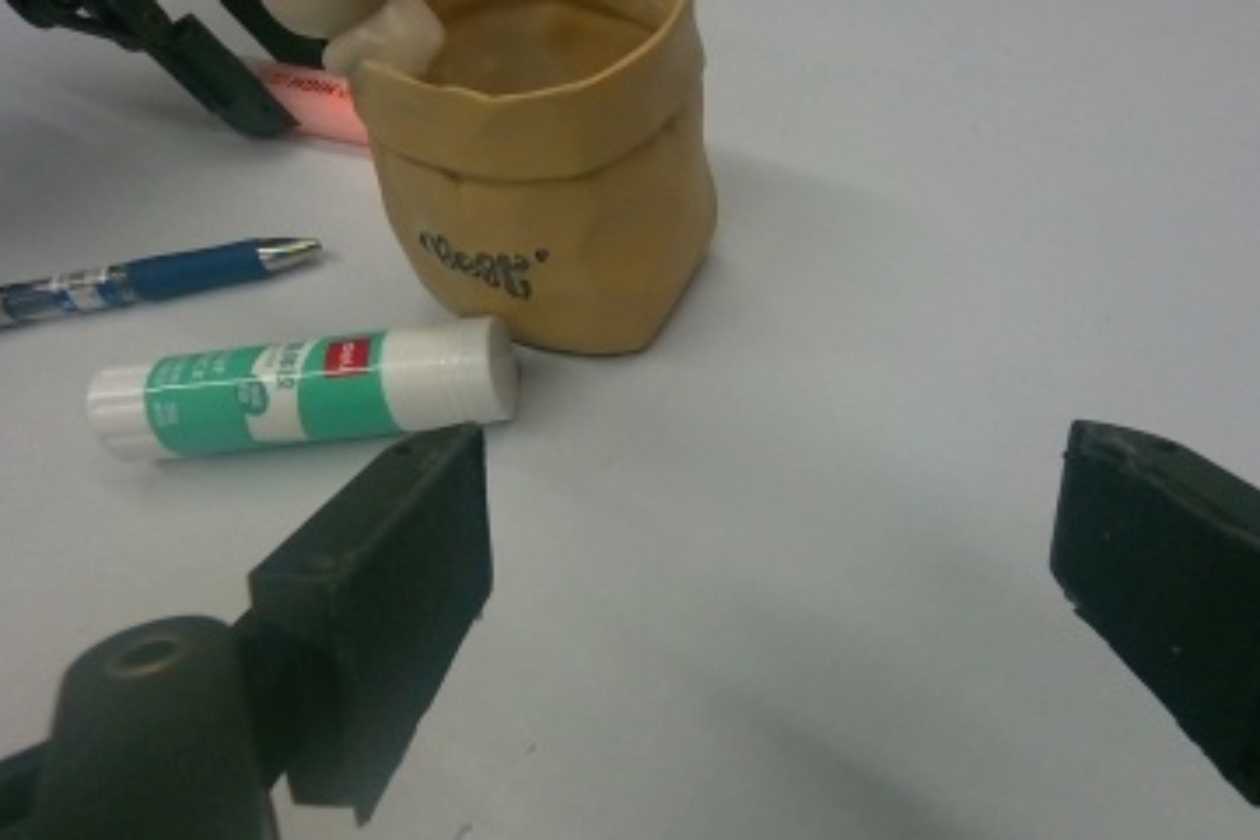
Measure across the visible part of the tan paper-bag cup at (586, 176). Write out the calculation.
Real span ≈ 7.5 cm
Edges: (379, 176), (708, 176)
Apparent span = 708 − 379 = 329 px
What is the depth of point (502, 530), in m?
0.174
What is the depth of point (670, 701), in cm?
14.9
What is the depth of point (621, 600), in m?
0.162
